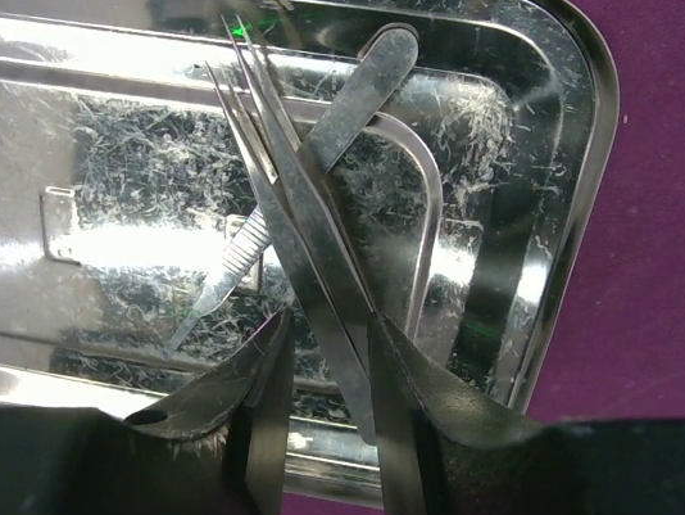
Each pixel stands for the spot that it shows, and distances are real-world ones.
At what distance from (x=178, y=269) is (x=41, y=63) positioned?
71 mm

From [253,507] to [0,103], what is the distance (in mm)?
141

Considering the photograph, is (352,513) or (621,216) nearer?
(621,216)

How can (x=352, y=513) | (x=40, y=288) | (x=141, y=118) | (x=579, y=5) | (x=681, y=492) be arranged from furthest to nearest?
(x=352, y=513) > (x=40, y=288) > (x=141, y=118) > (x=579, y=5) > (x=681, y=492)

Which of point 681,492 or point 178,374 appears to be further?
point 178,374

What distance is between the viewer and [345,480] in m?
0.184

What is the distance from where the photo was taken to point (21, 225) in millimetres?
161

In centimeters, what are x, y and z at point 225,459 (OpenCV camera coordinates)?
(-1.4, 2.4, 5.9)

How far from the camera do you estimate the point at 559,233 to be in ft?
0.474

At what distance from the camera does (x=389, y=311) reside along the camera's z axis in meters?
0.160

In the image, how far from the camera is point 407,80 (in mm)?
135

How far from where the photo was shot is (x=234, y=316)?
0.543ft

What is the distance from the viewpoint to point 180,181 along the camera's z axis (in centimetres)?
15.1

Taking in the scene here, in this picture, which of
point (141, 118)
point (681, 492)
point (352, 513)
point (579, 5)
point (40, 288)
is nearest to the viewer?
point (681, 492)

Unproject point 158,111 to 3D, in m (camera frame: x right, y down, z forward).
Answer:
(-0.053, -0.042, 0.144)

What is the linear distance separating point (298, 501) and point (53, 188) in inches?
5.55

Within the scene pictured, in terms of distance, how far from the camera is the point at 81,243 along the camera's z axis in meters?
0.161

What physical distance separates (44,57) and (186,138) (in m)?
0.046

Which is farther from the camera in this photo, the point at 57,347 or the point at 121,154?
the point at 57,347

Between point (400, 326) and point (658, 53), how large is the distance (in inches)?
3.98

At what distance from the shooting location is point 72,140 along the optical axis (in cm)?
14.9

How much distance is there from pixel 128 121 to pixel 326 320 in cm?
8.4

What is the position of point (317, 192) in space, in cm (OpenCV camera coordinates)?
(-0.7, -1.9, 14.6)
